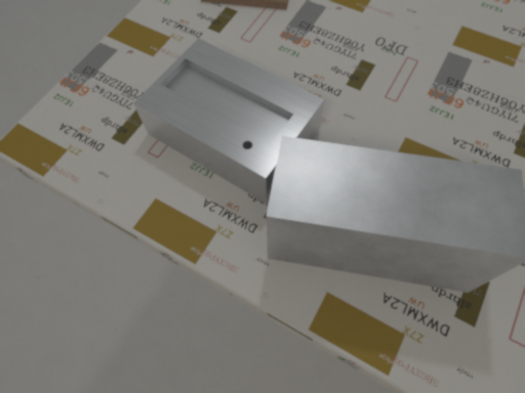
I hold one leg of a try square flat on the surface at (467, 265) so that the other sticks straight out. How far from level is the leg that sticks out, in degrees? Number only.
0
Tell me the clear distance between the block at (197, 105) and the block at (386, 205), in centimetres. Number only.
0.5
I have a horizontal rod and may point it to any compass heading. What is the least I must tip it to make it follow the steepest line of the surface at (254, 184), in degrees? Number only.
90
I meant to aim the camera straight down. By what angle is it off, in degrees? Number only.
26
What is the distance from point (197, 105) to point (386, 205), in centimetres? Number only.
22.0
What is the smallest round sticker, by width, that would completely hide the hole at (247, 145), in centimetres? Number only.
1.0
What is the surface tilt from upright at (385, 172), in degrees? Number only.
90
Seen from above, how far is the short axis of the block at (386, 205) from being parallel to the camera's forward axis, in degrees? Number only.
10
